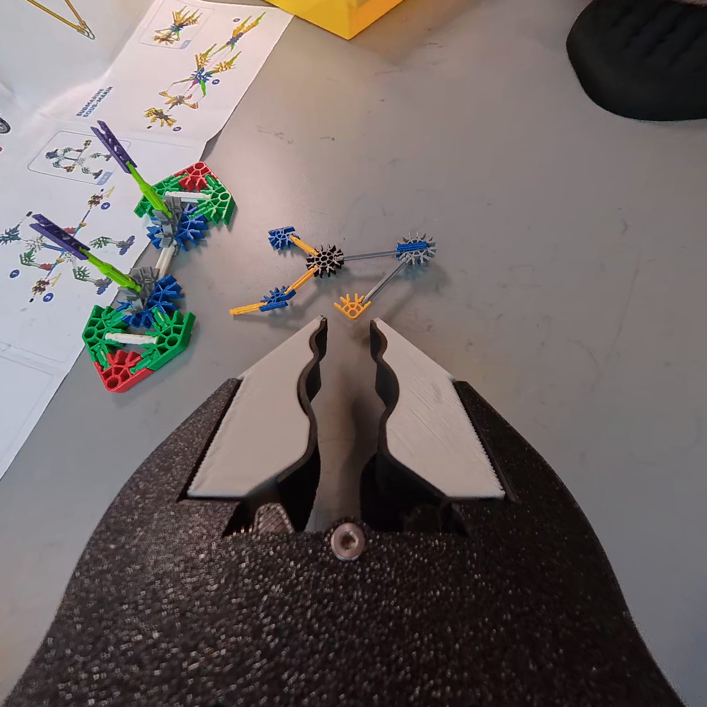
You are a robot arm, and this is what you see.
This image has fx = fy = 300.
<question>How much greater is the camera distance to the point at (87, 287) than to the point at (59, 577)? Answer in a sentence.</question>
<answer>The gap is 5.5cm.</answer>
<question>How much greater is the camera distance to the point at (393, 210) than to the point at (608, 471)? Answer in a sentence.</question>
<answer>The gap is 6.0cm.</answer>
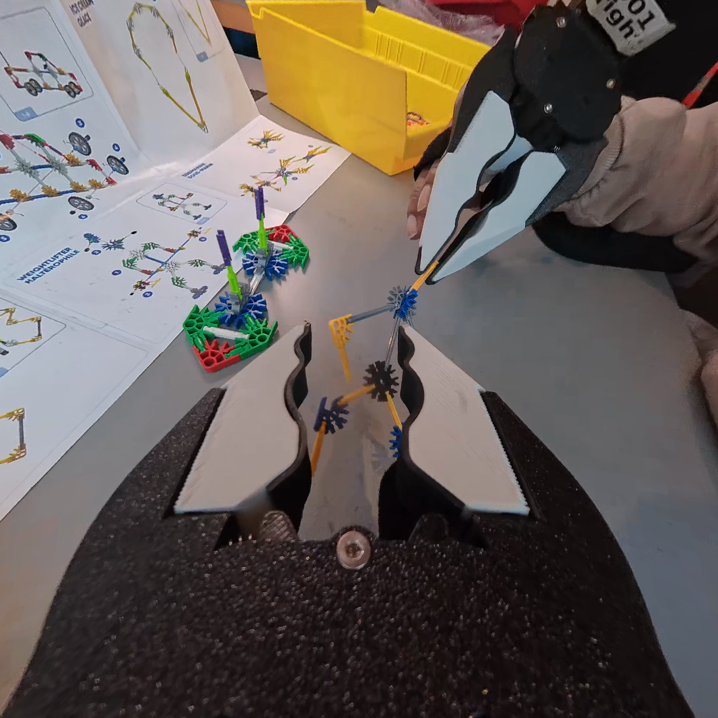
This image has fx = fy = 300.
<question>How much greater is the camera distance to the point at (72, 251) than to the point at (587, 98)? Answer in a sentence.</question>
<answer>The gap is 7.8cm.</answer>
<question>How much greater is the camera distance to the point at (712, 219) than to the point at (675, 524)? Answer in a sentence.</question>
<answer>The gap is 10.5cm.</answer>
